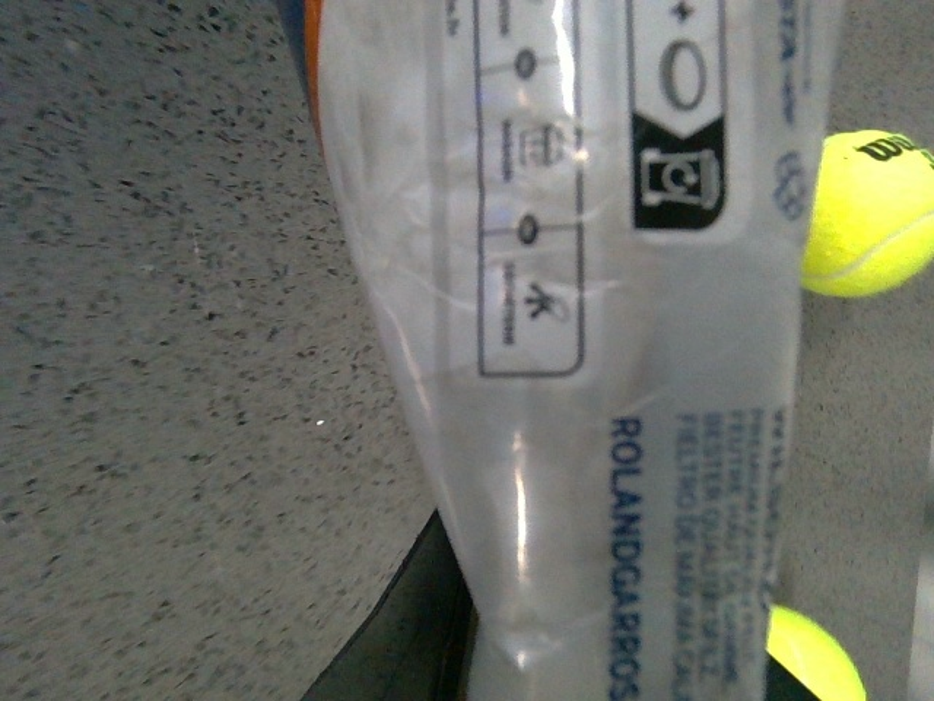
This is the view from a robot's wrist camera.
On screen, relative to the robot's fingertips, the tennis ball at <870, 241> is higher.
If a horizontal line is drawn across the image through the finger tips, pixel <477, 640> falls below it.
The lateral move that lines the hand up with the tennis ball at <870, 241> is 15.0 cm to the right.
